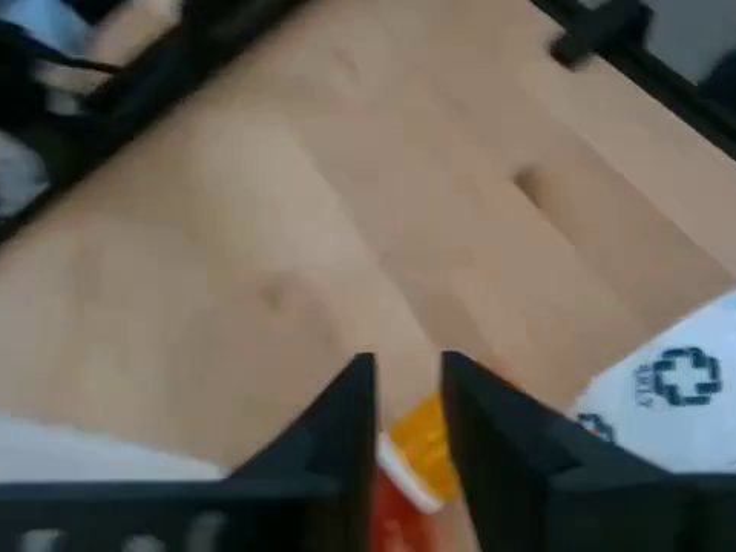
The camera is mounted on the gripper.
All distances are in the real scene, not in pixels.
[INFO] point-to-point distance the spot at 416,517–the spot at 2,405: 371 mm.
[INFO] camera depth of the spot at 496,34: 360 mm.
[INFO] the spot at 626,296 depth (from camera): 265 mm.
